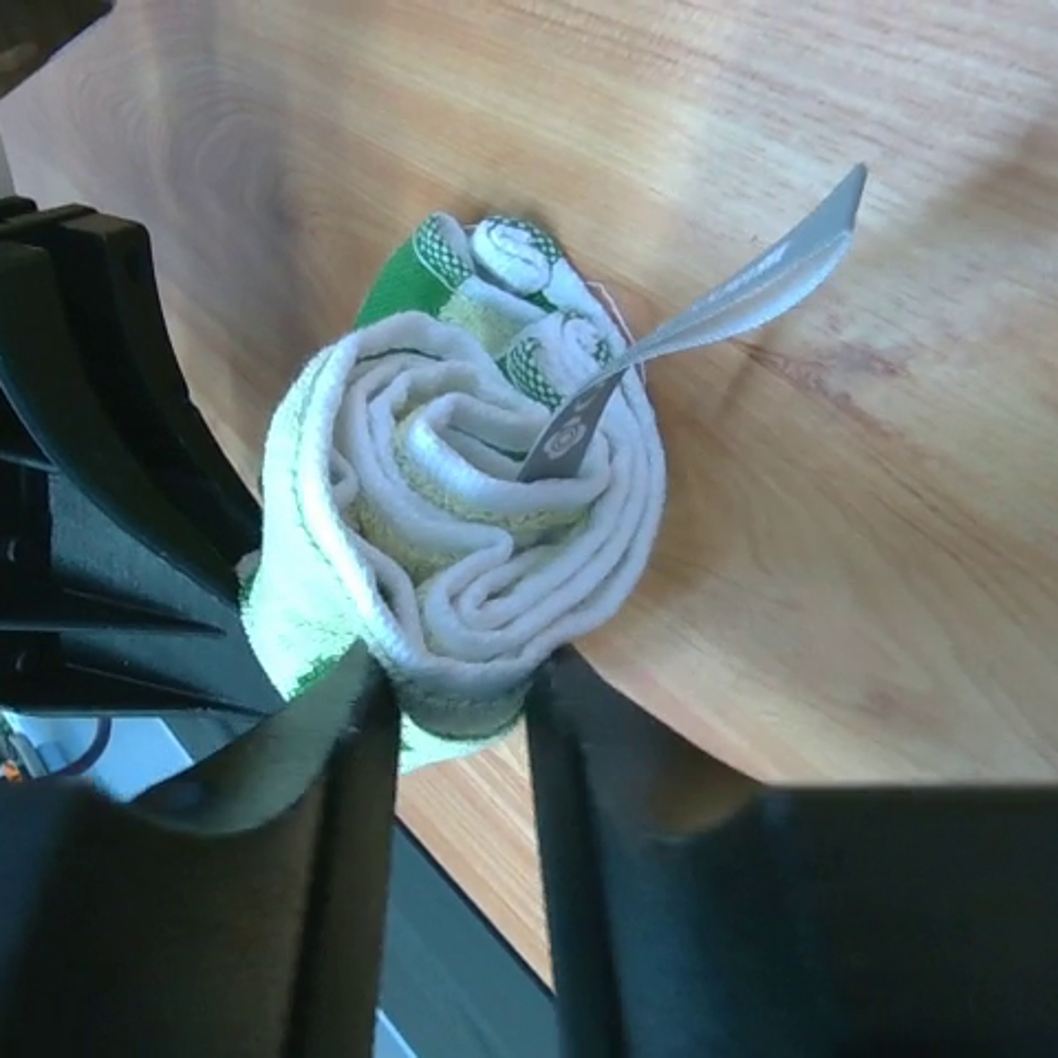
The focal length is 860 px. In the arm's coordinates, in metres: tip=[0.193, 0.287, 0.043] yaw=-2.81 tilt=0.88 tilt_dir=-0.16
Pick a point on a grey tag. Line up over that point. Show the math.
Grey tag: pixel (792, 270)
Where the gripper would land: (585, 575)
Gap right in the image ≈ 0.036 m
Gap up in the image ≈ 0.066 m
Image right, in the arm's axes = (cos(yaw), sin(yaw)) = (cos(-2.81), sin(-2.81)) = (-0.946, -0.326)
Image up, in the arm's axes = (-sin(yaw), cos(yaw)) = (0.326, -0.946)
Move = gap right * image right + gap up * image up = 0.036 * (-0.946, -0.326) + 0.066 * (0.326, -0.946) = (-0.013, -0.074) m
Goal = tip + move = (0.193, 0.287) + (-0.013, -0.074) = (0.180, 0.213) m
Length of the move = sqrt((-0.013)^2 + (-0.074)^2) = 0.075 m
Lined up before moving (within 0.02 m)? 0.075 >= 0.02, so no
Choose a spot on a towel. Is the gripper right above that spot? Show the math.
Towel: pixel (408, 545)
Where the gripper would land: (585, 575)
Gap right in the image ≈ 0.004 m
Gap up in the image ≈ 0.027 m
Image right, in the arm's axes = (cos(yaw), sin(yaw)) = (cos(-2.81), sin(-2.81)) = (-0.946, -0.326)
Image up, in the arm's axes = (-sin(yaw), cos(yaw)) = (0.326, -0.946)
Move = gap right * image right + gap up * image up = 0.004 * (-0.946, -0.326) + 0.027 * (0.326, -0.946) = (0.005, -0.027) m
Goal = tip + move = (0.193, 0.287) + (0.005, -0.027) = (0.198, 0.260) m
Length of the move = sqrt(0.005^2 + (-0.027)^2) = 0.027 m
Lined up (within 0.02 m)? 0.027 >= 0.02, so no
